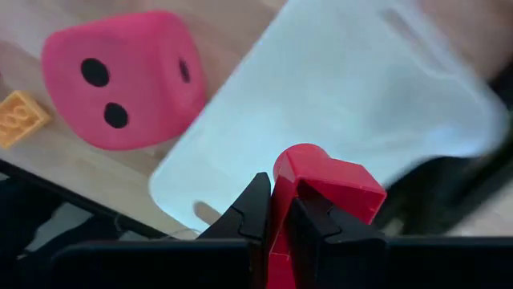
The red die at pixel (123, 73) doesn't move, so does the orange brick at pixel (24, 116) have to travel farther from the camera or closer to the camera to get to it?
Answer:
closer
Getting the red die to the orange brick at pixel (24, 116) means moving it which way on screen, right or left?
Answer:
left
Does the red die measure narrower than 30 cm?
Answer:
yes
